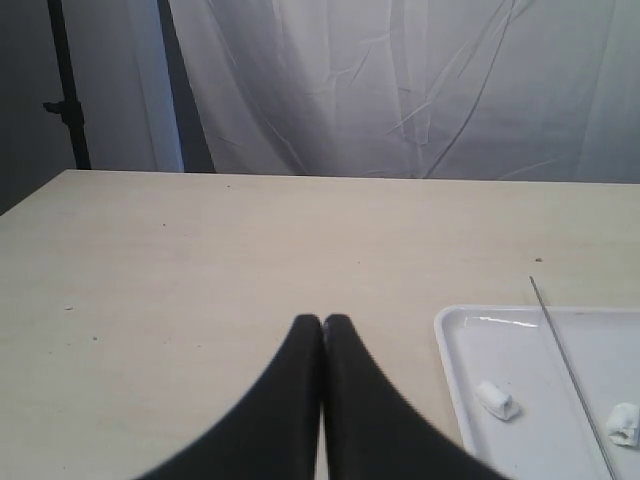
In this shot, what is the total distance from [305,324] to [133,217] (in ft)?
1.753

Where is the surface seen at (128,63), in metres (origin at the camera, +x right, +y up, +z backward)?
(-0.349, 0.284, -0.913)

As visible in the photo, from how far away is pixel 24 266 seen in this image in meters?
0.503

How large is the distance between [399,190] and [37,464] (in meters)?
0.486

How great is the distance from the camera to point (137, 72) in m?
0.927

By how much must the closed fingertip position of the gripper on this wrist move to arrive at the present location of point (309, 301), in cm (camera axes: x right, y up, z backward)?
(-1.0, -4.4, -32.8)

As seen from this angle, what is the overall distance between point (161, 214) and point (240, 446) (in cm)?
56.5

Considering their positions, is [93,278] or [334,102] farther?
[334,102]

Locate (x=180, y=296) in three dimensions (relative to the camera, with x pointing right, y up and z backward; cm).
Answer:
(-12.7, -7.3, -45.5)

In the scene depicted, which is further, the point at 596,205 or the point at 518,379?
the point at 596,205

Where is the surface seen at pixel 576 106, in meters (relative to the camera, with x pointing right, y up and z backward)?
(0.399, 0.172, -0.768)

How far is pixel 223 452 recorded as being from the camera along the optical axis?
63 millimetres

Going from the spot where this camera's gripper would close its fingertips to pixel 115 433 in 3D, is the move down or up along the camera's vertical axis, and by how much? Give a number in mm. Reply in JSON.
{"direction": "down", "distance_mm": 110}

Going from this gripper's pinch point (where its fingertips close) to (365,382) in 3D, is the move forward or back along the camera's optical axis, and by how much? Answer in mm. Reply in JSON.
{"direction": "back", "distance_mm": 35}

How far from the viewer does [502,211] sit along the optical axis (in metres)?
0.600

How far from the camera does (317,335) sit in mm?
102

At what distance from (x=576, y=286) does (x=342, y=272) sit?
0.716 ft

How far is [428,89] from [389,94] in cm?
6.2

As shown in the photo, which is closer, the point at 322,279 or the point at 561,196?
the point at 322,279

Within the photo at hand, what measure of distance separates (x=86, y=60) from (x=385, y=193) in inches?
22.30

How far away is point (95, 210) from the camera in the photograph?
0.612 metres

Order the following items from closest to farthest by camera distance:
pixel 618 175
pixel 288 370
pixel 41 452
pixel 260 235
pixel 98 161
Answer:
pixel 288 370
pixel 41 452
pixel 260 235
pixel 618 175
pixel 98 161

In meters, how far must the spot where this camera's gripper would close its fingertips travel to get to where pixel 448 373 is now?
0.267

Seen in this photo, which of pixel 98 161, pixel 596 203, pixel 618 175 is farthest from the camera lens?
pixel 98 161

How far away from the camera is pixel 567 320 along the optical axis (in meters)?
0.416

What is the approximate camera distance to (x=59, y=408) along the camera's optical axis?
345 millimetres

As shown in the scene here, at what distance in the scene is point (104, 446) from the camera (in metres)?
0.318
